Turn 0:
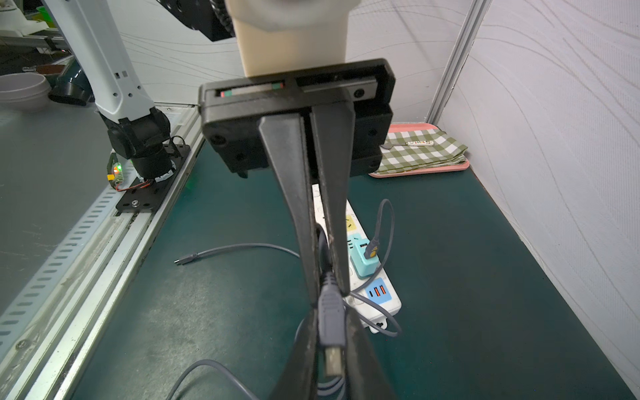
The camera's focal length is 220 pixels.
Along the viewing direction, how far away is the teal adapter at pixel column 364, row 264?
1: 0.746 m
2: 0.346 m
2
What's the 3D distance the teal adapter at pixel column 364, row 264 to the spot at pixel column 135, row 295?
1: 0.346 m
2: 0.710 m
1
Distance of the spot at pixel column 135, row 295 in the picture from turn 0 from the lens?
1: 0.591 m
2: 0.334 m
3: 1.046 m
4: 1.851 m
2
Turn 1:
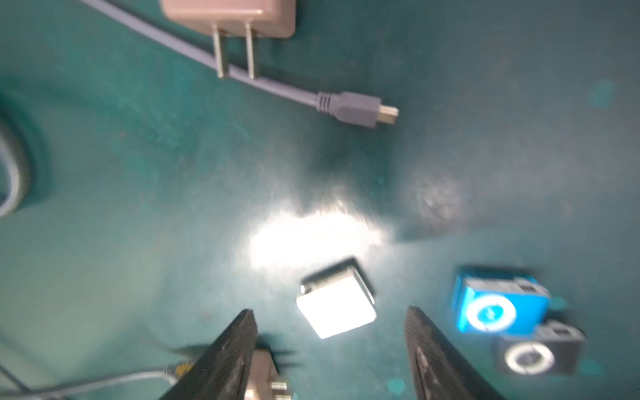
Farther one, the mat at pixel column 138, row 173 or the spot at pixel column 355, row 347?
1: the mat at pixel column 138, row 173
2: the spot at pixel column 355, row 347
2
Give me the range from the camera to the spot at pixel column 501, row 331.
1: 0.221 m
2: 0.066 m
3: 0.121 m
3
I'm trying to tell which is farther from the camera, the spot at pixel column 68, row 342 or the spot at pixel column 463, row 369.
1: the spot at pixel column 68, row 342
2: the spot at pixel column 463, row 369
1
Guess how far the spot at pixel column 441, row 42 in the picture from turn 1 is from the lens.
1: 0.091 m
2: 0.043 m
1
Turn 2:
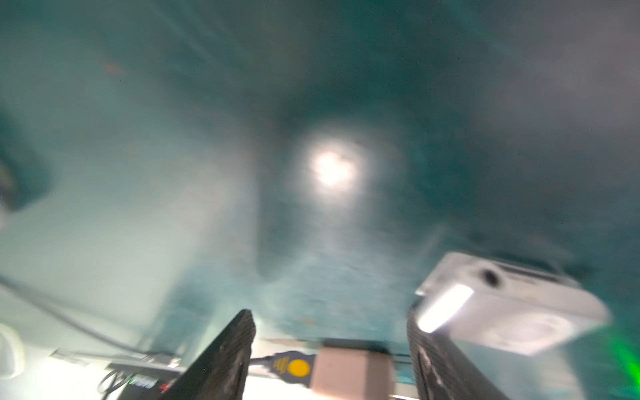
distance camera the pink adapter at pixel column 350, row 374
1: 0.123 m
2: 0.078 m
1
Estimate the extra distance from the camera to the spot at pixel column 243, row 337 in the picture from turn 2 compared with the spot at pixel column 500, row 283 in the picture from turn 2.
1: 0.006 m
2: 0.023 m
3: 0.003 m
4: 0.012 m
2
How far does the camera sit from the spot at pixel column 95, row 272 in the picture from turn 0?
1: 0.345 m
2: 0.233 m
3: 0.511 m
1
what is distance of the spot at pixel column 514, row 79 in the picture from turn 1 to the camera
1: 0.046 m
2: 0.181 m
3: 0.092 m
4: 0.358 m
3
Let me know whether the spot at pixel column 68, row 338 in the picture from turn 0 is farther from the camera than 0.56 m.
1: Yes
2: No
2
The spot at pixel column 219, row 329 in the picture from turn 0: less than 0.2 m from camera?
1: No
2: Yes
1
